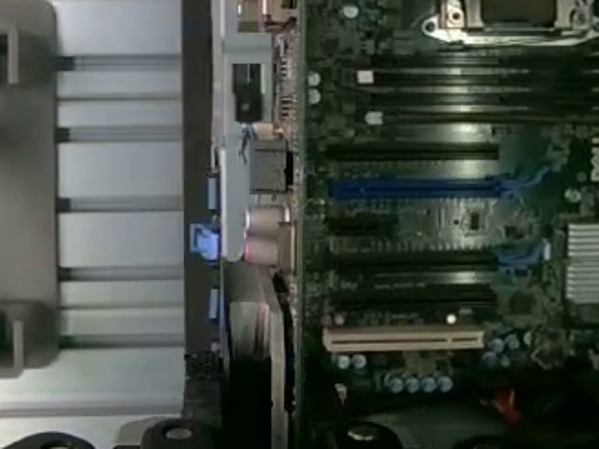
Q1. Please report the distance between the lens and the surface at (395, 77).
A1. The surface at (395, 77) sits about 15.2 inches away.

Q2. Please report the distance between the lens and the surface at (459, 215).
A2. The surface at (459, 215) sits about 16.0 inches away.

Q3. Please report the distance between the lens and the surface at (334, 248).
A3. The surface at (334, 248) sits about 15.7 inches away.

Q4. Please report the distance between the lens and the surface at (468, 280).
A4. The surface at (468, 280) sits about 16.2 inches away.

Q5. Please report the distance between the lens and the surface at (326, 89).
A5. The surface at (326, 89) sits about 15.2 inches away.

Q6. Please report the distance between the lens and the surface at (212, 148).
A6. The surface at (212, 148) sits about 14.8 inches away.

